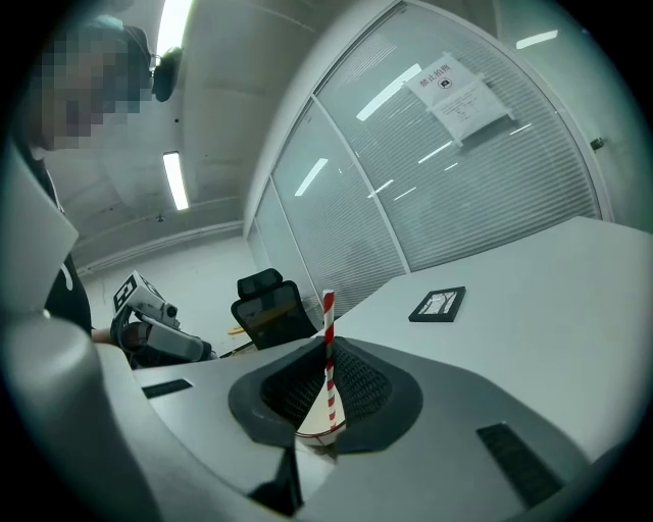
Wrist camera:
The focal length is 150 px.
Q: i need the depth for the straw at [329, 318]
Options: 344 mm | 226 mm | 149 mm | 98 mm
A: 98 mm
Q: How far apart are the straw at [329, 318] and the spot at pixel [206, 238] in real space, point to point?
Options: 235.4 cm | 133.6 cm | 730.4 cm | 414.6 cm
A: 414.6 cm
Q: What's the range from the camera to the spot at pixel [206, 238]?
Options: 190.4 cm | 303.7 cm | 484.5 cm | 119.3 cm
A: 303.7 cm
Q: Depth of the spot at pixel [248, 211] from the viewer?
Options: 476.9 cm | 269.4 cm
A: 269.4 cm
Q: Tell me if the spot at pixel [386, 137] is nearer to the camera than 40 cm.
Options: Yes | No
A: No
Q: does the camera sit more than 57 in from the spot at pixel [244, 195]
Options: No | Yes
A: Yes
